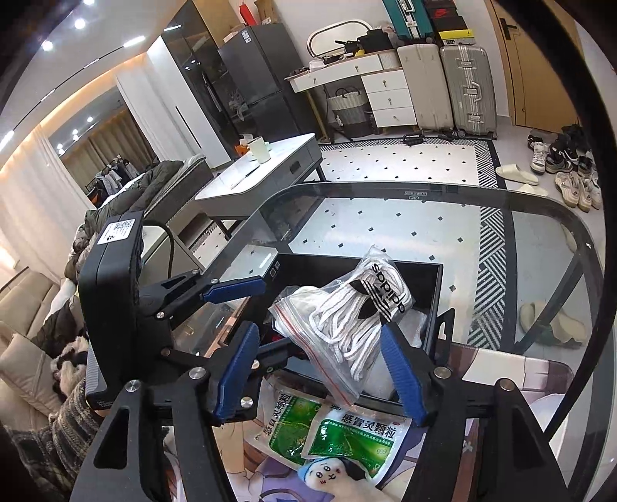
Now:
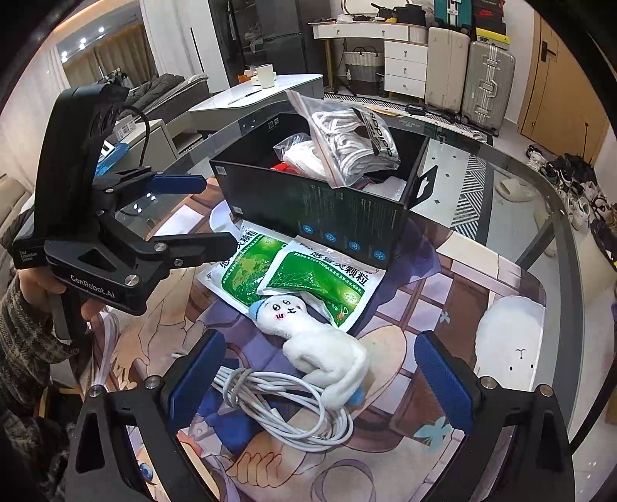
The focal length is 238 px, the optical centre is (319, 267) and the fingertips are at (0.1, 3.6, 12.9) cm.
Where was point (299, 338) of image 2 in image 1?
[340, 499]
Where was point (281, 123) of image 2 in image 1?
[282, 266]
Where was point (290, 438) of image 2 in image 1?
out of view
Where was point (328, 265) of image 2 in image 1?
[358, 429]
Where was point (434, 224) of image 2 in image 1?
[458, 348]
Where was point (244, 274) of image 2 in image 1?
[287, 440]
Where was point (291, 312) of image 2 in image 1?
[331, 478]
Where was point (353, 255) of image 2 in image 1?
[381, 409]
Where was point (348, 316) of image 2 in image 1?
[380, 468]
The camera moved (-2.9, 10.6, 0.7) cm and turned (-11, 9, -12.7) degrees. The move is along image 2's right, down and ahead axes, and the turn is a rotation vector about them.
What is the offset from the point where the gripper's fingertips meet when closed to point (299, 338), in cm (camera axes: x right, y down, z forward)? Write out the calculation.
Match in image 1: (340, 499)
Lens distortion: too large to triangulate
Estimated depth ≈ 13.4 cm
Right of the camera = (x - centre x) × depth / focal length = (299 - 319) × 13.4 / 238 = -1.1 cm
Down from the camera = (y - centre y) × depth / focal length = (338 - 267) × 13.4 / 238 = 4.0 cm
Offset = (right, down, depth) - fingertips = (-1.1, 4.0, 13.4) - (0.1, 3.6, 12.9) = (-1.2, 0.4, 0.5) cm
Would the fingertips close on that exact spot? yes
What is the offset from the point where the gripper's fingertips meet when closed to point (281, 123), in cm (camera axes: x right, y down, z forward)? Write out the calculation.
Match in image 1: (282, 266)
Lens distortion: too large to triangulate
Estimated depth ≈ 24.4 cm
Right of the camera ≈ -4.6 cm
Down from the camera ≈ -17.3 cm
Offset = (right, down, depth) - fingertips = (-4.6, -17.3, 24.4) - (0.1, 3.6, 12.9) = (-4.7, -20.9, 11.5) cm
Would the fingertips close on that exact spot? no
